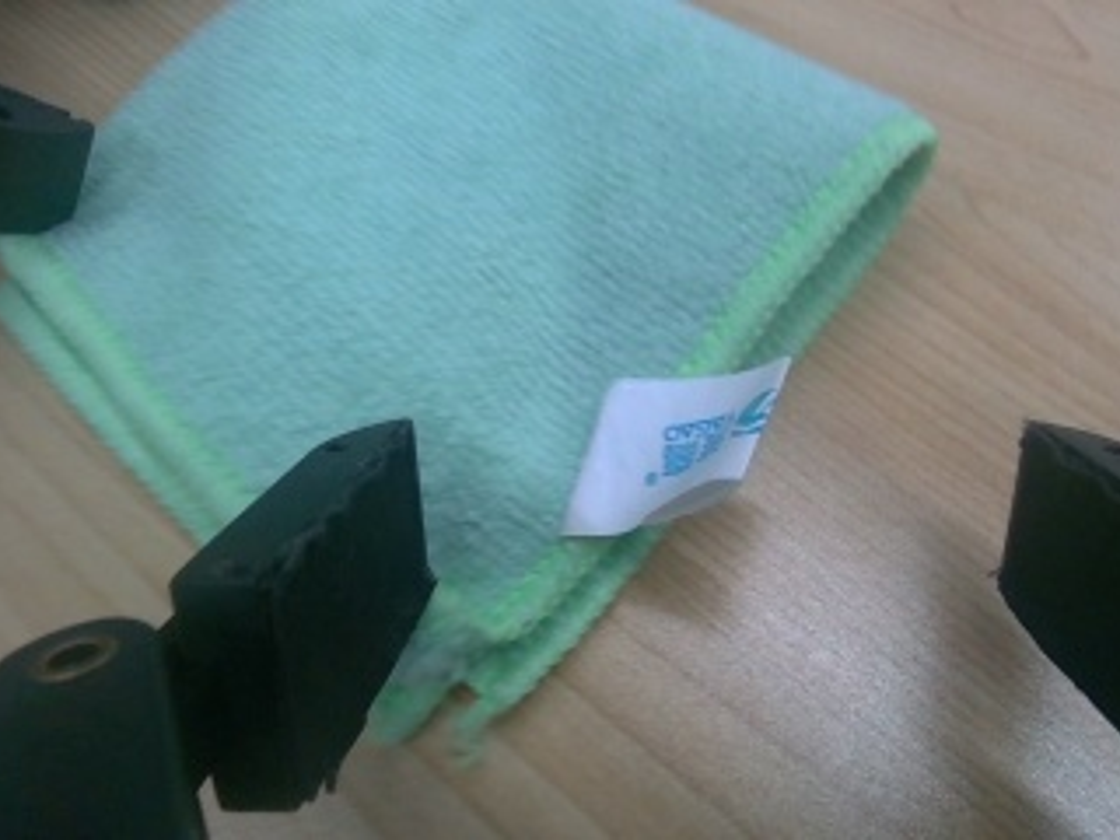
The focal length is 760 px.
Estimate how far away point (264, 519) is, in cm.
6.8
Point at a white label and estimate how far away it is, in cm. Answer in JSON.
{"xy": [680, 428], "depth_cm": 8.8}
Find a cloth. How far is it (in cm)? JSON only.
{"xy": [446, 208], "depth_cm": 10.8}
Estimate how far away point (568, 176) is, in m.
0.11
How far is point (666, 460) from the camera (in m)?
0.09
